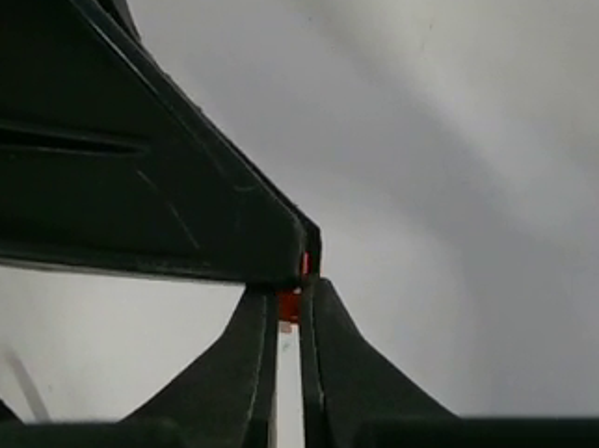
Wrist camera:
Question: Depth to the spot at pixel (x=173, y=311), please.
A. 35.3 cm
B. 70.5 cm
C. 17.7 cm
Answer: A

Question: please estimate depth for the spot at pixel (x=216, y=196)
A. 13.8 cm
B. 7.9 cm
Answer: A

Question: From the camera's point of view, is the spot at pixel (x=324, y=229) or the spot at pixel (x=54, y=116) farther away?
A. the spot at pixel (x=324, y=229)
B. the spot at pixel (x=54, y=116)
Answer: A

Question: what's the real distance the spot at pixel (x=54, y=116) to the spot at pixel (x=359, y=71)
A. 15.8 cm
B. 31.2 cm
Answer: A

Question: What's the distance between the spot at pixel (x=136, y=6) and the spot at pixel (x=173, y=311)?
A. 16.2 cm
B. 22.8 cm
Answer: A

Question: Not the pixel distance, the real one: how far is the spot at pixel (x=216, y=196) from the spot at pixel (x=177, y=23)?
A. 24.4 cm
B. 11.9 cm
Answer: A

